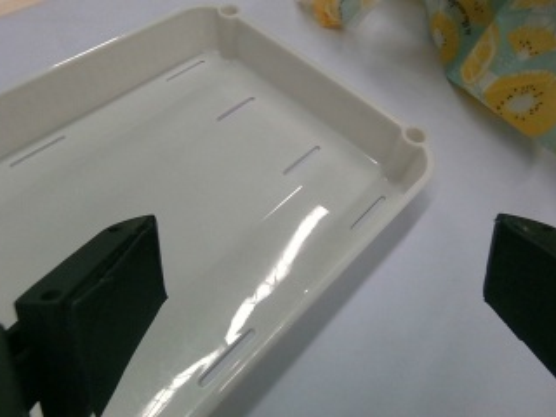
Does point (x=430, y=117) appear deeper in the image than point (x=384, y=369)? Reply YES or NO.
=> YES
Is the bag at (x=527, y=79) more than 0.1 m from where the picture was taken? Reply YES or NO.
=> YES
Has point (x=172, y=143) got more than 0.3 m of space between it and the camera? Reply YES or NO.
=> NO
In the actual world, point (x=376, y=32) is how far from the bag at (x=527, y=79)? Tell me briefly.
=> It comes to 0.136 m.
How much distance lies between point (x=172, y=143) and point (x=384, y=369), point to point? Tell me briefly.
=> approx 0.186 m
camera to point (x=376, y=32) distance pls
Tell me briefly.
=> Maybe 0.331 m.
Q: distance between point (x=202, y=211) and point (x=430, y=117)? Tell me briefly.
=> Estimated: 0.183 m.
